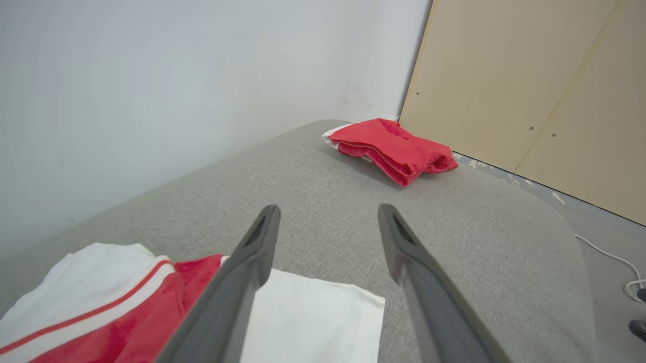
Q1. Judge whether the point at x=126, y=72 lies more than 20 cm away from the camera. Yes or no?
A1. Yes.

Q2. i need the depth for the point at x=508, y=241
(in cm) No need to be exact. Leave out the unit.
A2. 28

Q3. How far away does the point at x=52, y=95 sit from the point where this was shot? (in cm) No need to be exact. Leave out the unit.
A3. 29

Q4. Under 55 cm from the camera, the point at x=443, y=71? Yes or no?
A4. No.

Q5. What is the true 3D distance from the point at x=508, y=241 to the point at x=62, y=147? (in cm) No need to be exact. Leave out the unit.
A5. 58

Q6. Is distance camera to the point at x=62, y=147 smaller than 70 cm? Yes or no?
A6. Yes.

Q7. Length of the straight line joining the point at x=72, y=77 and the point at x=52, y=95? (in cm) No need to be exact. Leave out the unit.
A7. 3

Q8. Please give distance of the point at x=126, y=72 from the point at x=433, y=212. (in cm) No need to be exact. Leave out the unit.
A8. 47

